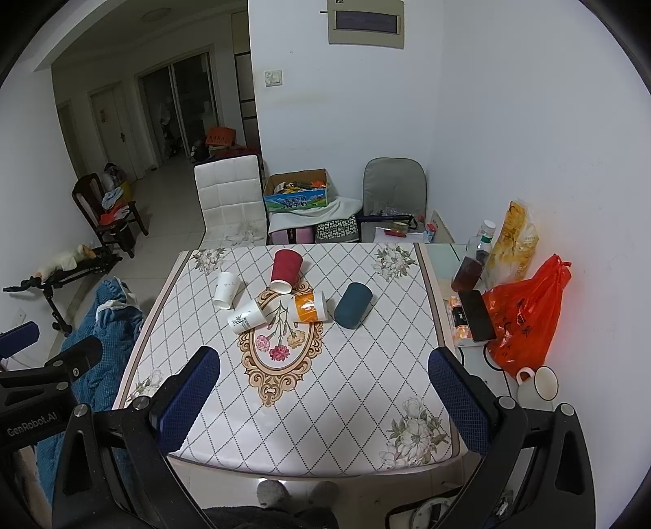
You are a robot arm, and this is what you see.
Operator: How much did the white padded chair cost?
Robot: The photo doesn't show what the chair cost, so I can't tell.
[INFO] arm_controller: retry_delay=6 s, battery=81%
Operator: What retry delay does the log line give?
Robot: The log line gives a retry delay of 6 s.
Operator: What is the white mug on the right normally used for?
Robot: Holding hot drinks
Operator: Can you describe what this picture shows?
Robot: Black gripper arms with blue pads reach toward a table with a patterned floral cloth and several cups on it, in a white-walled room with chairs and bags around.
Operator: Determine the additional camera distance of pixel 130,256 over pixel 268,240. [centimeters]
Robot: Depth difference is 61.9 centimeters.
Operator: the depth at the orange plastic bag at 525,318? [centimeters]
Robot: Roughly 42.7 centimeters from the viewpoint.
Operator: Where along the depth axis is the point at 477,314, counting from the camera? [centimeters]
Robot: Its depth is about 54.1 centimeters.
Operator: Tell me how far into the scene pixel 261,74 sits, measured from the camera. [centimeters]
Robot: It's roughly 94.0 centimeters from the lens.
